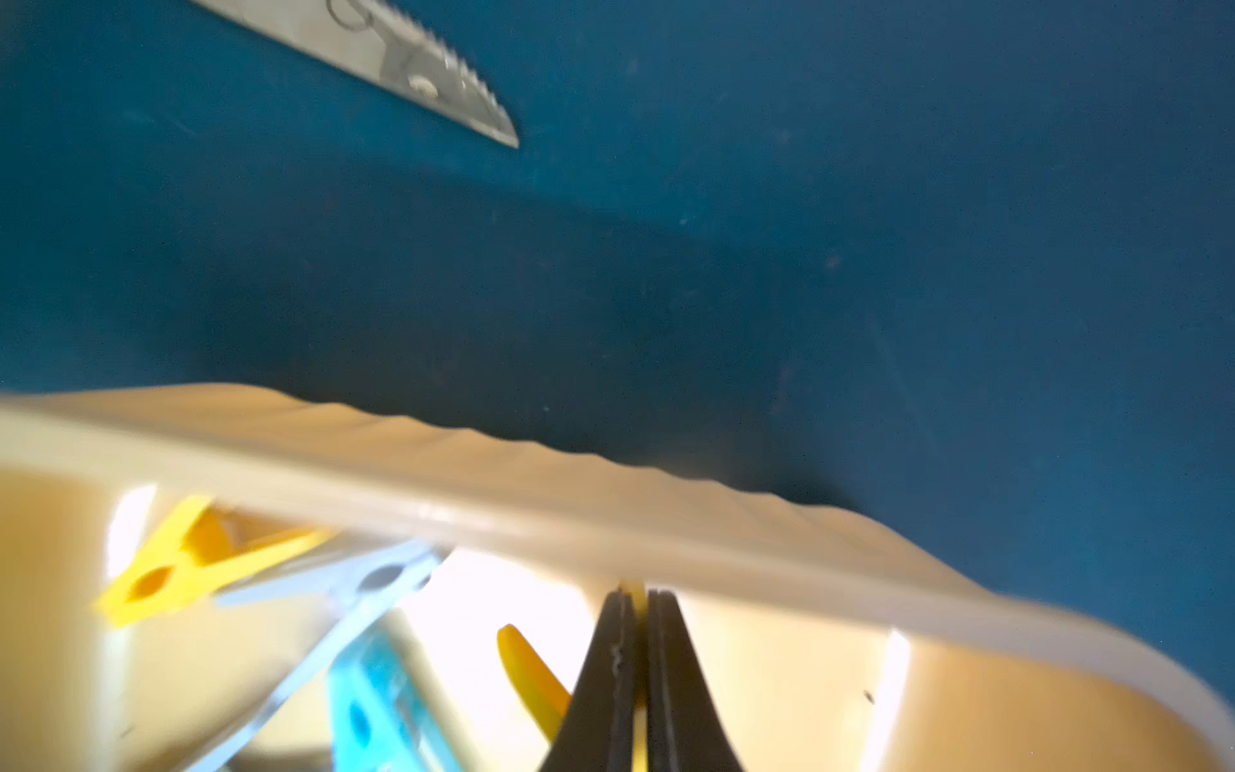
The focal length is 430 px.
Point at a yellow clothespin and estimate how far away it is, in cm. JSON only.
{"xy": [190, 558], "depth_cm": 10.0}
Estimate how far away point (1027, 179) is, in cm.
11.8
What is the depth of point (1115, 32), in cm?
11.5
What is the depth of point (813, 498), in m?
0.12
